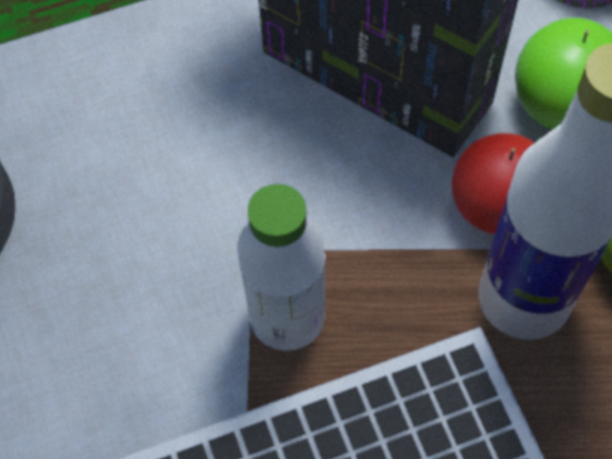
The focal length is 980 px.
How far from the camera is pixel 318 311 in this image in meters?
0.580

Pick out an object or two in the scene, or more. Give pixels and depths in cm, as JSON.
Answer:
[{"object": "bottle", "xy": [282, 269], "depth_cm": 51.6}]

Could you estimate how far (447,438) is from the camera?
1.834 feet

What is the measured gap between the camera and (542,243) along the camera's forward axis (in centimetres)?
50.1

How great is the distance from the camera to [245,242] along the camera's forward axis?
0.522 metres

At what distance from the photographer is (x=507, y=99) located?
0.694 m

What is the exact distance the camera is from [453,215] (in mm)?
651

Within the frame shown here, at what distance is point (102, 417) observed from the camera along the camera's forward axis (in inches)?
23.24

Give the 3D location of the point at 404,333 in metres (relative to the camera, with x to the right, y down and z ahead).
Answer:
(0.061, 0.065, 0.609)

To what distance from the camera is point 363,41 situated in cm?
63.1
